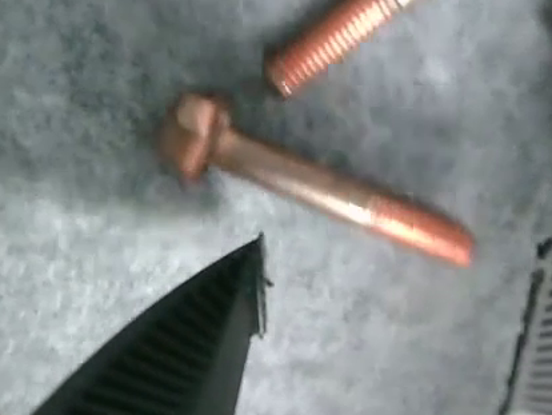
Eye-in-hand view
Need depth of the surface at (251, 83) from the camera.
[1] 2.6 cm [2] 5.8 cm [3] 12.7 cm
3

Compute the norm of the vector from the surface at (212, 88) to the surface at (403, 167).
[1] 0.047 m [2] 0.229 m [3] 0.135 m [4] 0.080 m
1

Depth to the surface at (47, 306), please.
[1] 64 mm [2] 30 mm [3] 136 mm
3

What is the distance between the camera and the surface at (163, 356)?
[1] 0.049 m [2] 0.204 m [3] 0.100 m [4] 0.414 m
3

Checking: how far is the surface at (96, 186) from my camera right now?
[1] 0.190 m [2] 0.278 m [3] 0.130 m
3

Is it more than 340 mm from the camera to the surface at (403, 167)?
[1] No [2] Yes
1

